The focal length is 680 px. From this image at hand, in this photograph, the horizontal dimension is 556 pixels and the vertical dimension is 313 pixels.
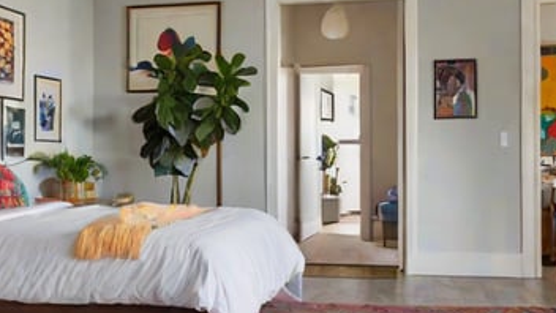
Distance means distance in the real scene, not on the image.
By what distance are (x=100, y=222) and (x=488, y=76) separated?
3.64 m

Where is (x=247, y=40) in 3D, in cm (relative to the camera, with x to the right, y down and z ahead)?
(-27, -100, 589)

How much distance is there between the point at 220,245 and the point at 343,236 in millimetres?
5368

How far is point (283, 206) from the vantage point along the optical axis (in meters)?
6.00

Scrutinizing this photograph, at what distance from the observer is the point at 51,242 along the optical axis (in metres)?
2.99

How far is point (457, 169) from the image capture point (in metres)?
5.64

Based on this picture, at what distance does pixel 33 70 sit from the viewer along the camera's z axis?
5.19 meters

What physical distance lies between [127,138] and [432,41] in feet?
8.97

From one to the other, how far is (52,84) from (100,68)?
0.74 meters

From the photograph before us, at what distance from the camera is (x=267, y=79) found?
5.86 meters

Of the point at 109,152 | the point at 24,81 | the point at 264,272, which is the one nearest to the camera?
the point at 264,272

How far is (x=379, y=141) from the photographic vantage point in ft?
26.8

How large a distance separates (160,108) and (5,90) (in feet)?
3.89

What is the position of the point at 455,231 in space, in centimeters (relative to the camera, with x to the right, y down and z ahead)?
(140, 59, 565)

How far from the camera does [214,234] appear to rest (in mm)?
3050

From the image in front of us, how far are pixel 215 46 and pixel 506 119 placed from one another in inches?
95.7

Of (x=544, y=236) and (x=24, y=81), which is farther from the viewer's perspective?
(x=544, y=236)

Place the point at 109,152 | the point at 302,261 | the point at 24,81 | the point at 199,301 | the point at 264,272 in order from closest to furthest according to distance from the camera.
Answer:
1. the point at 199,301
2. the point at 264,272
3. the point at 302,261
4. the point at 24,81
5. the point at 109,152

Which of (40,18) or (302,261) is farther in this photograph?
(40,18)

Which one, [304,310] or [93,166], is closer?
[304,310]

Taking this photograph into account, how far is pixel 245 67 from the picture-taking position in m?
5.86

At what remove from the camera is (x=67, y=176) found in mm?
5227

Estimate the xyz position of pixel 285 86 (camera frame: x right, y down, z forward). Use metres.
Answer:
(0.06, -0.67, 6.56)
